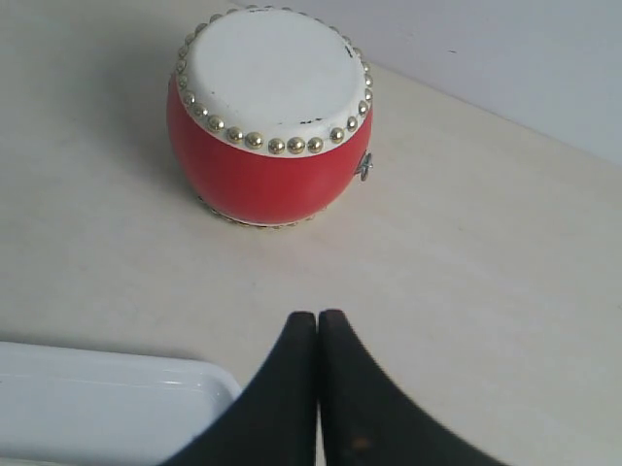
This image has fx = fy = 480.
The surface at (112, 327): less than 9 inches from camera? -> No.
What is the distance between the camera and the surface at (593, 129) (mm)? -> 428 millimetres.
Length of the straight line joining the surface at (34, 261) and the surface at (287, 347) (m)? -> 0.282 metres.
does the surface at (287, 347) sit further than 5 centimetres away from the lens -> Yes.
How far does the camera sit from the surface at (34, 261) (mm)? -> 317 millimetres.
